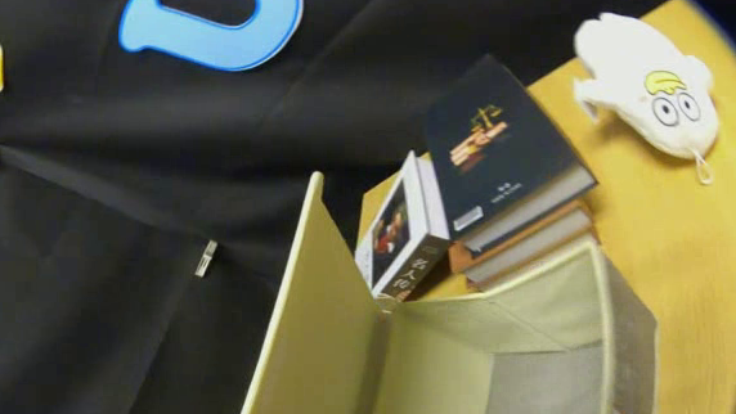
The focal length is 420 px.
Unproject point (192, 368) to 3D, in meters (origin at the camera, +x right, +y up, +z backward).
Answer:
(-0.402, -0.433, -0.857)

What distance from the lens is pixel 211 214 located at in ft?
3.43

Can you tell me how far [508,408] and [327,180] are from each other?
70.1 centimetres

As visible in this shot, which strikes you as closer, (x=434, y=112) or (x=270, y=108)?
(x=434, y=112)

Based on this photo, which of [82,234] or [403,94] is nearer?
[403,94]

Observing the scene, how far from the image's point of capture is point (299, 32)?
2.324ft

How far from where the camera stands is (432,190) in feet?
1.79

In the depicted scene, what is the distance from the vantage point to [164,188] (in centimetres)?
99.4

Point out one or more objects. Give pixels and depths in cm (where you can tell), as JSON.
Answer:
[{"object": "white plush toy", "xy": [651, 93]}, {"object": "box", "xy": [535, 408], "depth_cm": 33.1}, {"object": "yellow wooden table", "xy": [716, 253]}]

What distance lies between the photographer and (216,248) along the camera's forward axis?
1.10 meters

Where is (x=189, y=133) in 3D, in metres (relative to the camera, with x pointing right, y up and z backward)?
(-0.376, 0.203, -0.874)

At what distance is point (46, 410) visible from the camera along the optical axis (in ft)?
1.95

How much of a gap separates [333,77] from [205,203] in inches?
20.24

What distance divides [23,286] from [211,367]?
531 millimetres

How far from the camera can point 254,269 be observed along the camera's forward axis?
43.79 inches

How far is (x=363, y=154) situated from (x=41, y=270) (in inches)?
32.52

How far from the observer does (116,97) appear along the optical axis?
31.63 inches
